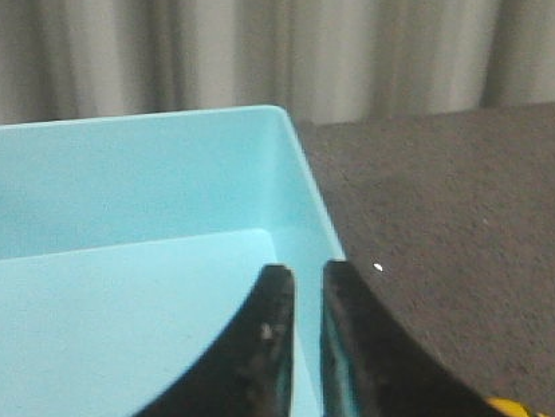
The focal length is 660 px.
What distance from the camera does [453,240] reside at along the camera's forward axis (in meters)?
0.505

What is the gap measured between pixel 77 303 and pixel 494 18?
1.517 ft

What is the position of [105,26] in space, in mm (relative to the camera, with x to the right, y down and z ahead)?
(-150, -159, 575)

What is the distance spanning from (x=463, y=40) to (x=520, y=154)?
0.128 meters

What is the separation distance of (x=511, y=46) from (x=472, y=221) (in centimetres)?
23.8

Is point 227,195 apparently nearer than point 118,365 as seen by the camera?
No

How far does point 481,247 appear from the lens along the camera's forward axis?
0.498m

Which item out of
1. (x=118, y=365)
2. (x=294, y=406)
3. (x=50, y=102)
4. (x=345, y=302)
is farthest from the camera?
(x=50, y=102)

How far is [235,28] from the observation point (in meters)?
0.597

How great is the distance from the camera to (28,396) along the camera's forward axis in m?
0.378

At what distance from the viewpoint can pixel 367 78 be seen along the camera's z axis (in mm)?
653

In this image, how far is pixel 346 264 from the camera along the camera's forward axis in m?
0.113

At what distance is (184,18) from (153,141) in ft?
0.663

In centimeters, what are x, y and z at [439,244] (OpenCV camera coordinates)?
(12.2, 2.7, 50.0)

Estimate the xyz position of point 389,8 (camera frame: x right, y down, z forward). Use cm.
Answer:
(10.8, -19.2, 62.0)

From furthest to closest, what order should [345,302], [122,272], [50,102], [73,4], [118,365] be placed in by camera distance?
[50,102]
[73,4]
[122,272]
[118,365]
[345,302]

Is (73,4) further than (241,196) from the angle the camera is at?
Yes

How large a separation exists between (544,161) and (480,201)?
10.6 cm

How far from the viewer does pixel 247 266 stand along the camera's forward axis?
0.468m

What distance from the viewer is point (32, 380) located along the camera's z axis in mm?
387

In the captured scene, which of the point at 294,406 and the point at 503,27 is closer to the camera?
the point at 294,406

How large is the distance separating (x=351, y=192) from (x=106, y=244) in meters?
0.202

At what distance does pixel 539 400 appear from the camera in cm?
38.2
